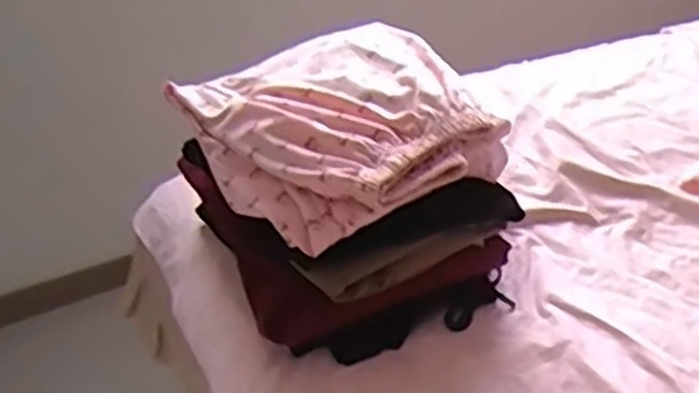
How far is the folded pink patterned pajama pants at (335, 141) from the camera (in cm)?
80.8
